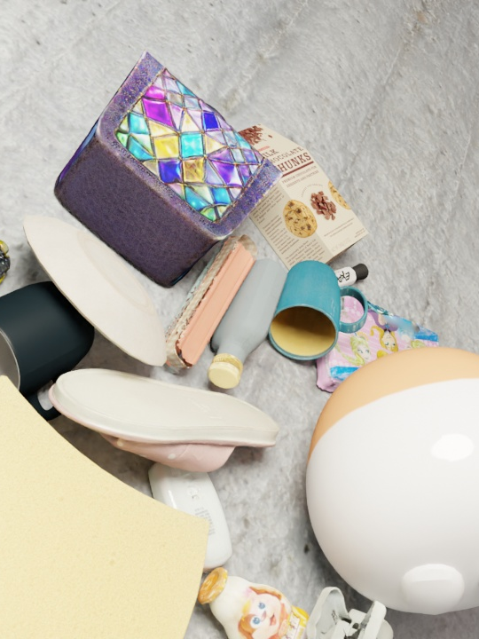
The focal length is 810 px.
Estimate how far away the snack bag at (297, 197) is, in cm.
105.6
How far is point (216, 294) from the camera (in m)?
0.854
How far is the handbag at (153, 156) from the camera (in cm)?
91.1
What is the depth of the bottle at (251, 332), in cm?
89.5
